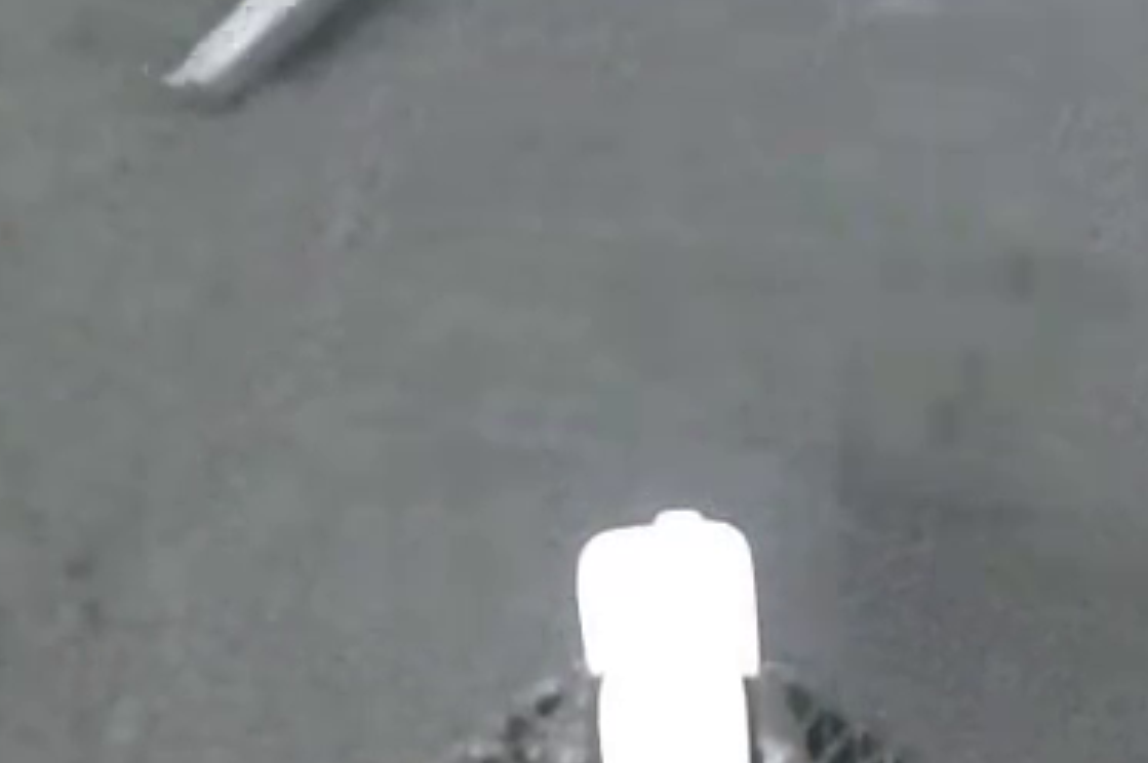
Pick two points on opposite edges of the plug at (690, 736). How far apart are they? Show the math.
Physical size ≈ 1.3 cm
Edge pixels: (601, 746), (748, 730)
Size in the image = √((748 - 601)² + (746 - 730)²) = 148 px
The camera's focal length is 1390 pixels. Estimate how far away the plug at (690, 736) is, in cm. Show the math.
Distance from the camera = focal length × physical size / size in the image = 1390 × 1.3 / 148 = 12.2 cm
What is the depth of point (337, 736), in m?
0.16
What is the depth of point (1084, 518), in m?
0.16
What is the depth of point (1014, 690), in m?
0.17
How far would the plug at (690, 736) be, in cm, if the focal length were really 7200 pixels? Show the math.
Distance from the camera = focal length × physical size / size in the image = 7200 × 1.3 / 148 = 63.2 cm
